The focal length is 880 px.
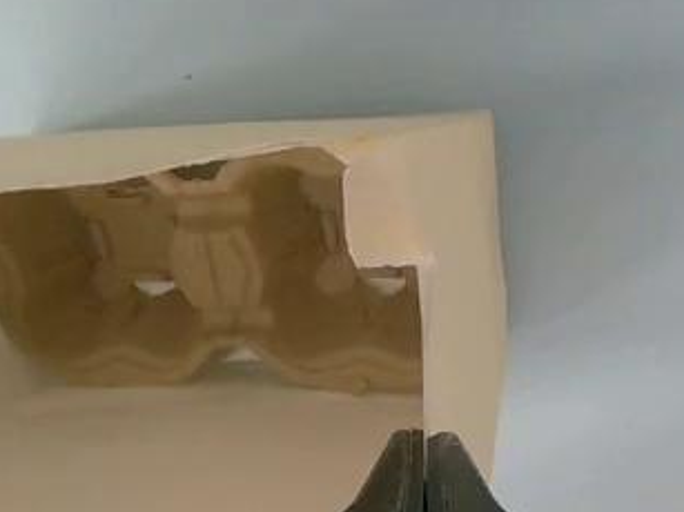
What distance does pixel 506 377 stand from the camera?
40.2 cm

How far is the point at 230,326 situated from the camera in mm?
384

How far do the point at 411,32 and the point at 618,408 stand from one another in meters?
0.195

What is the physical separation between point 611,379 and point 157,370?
20.6 cm

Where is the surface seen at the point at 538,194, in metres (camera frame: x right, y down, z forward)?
(0.087, -0.028, 0.391)

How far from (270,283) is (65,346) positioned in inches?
3.74

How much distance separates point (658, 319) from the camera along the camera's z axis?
390mm

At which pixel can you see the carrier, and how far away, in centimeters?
(212, 286), 38.0 centimeters

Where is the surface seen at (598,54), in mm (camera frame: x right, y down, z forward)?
(110, -87, 379)

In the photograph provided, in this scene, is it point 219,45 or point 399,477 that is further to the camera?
point 219,45

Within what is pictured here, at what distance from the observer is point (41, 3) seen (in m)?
0.407

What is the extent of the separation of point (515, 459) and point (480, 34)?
19.5 centimetres

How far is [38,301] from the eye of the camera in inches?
15.11

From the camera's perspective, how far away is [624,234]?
0.387m

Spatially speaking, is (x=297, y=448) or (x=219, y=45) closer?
(x=297, y=448)

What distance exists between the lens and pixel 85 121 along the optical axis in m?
0.413

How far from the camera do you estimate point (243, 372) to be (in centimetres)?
40.6

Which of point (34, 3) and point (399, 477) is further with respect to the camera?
point (34, 3)
